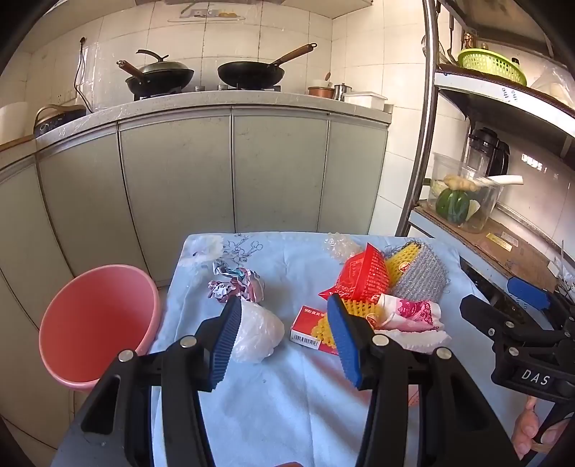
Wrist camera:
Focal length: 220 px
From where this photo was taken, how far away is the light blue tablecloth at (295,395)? 17.6 cm.
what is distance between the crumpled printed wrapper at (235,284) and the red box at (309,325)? 9.5 cm.
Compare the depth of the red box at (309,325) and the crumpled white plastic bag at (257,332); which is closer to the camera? The crumpled white plastic bag.
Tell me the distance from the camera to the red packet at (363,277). 25.4 cm.
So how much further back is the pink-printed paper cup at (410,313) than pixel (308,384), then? 4.1 cm.
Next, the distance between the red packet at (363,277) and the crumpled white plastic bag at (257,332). 14.1 cm.
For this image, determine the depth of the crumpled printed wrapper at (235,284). 24.8 cm.
